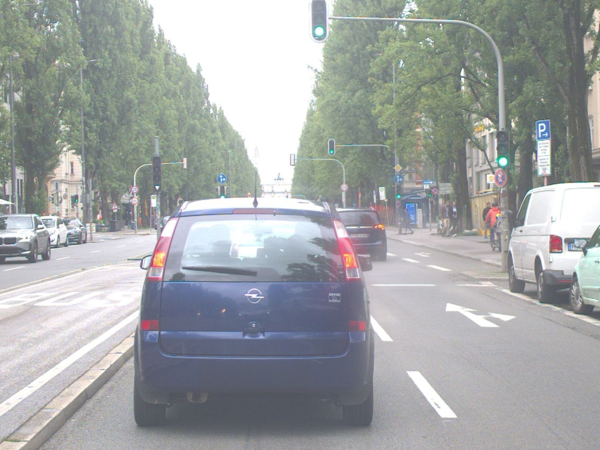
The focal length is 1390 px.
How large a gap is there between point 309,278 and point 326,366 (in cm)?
60

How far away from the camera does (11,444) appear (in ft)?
27.6

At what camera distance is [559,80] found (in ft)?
146

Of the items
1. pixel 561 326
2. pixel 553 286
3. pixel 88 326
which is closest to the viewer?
pixel 88 326

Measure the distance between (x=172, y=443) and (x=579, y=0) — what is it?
36957 millimetres

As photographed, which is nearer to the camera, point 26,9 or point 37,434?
point 37,434

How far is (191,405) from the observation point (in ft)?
30.6

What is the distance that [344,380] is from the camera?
9.02m

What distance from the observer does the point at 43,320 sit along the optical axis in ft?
58.0

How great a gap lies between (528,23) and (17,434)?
4267cm

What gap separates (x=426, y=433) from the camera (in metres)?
9.46

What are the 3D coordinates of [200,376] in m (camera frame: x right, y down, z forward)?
(-0.64, 0.97, 8.97)

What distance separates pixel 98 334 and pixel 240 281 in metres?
7.01

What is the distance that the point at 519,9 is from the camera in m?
45.0

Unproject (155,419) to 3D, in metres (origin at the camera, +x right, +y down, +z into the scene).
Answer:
(-0.96, 1.28, 9.22)

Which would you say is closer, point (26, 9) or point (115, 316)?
point (115, 316)

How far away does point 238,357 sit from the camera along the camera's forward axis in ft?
29.3

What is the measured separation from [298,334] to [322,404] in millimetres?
976

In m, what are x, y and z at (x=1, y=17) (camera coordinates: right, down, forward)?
(-16.21, -11.19, 75.23)

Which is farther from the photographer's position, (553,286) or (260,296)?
(553,286)

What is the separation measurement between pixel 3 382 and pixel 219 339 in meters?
3.18

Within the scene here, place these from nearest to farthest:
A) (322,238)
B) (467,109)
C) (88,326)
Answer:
(322,238)
(88,326)
(467,109)

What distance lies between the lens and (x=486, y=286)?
27.4 meters
